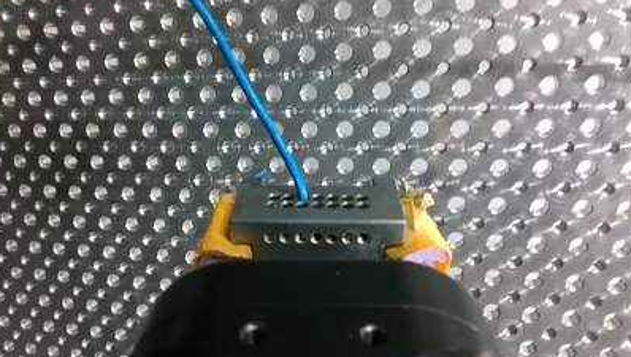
how far is it the connector @ <314, 219> to the point at <73, 203>
I need it in cm. Digits only.
25.2

Compute the depth of the connector @ <314, 219> in camera coordinates. I need it in cm. Digits only.
11.9

How far is the point at <157, 257> from where the picture was taken? I need it in cm. Digits only.
30.9

Estimate how far the point at <157, 257> lies from the point at <238, 134> in the physical scene. I need it in cm. Digits only.
10.2

Report the depth value at the point at <238, 134>. I need it in cm. Digits only.
27.6

